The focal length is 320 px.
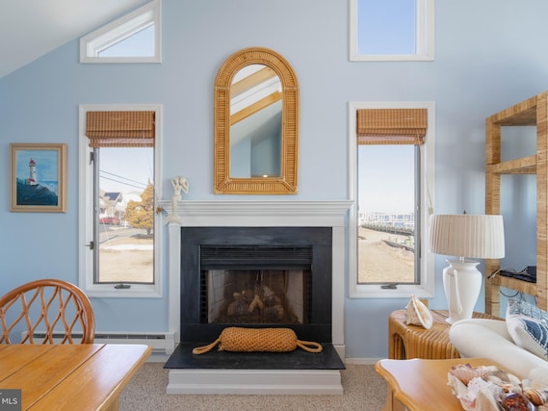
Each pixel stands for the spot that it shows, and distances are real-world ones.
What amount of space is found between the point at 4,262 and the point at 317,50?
10.1 ft

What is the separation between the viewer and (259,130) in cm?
261

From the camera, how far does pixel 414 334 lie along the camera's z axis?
1942 millimetres

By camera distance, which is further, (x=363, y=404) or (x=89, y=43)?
(x=89, y=43)

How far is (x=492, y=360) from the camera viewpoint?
1.29 m

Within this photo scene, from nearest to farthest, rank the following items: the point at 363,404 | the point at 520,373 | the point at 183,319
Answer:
the point at 520,373 < the point at 363,404 < the point at 183,319

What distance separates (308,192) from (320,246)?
45cm

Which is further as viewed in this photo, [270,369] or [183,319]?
[183,319]

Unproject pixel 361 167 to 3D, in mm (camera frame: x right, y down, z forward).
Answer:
(736, -317, 2752)

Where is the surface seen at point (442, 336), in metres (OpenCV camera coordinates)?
(0.96, 0.75, 1.89)

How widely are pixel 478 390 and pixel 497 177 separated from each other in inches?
84.2

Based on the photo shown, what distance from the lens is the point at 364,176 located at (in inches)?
109

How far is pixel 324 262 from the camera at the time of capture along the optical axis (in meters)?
2.60

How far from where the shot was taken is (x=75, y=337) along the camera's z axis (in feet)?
8.49

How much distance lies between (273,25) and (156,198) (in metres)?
1.69

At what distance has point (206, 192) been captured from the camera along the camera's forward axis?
2.61m

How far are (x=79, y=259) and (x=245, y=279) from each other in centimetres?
137

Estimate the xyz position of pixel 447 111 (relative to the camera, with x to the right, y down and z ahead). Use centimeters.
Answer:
(140, -77, 267)

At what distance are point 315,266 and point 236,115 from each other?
1369 millimetres

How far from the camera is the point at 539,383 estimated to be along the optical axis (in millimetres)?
1022

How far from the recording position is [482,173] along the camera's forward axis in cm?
267

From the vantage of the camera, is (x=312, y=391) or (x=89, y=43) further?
(x=89, y=43)

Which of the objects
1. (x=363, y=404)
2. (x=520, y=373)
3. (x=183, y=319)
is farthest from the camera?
(x=183, y=319)
